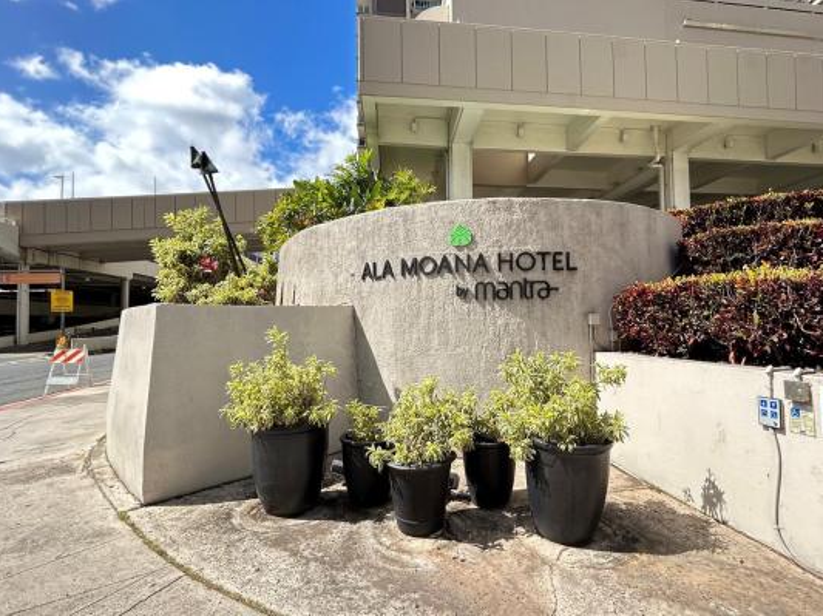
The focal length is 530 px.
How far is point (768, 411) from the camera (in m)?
3.84
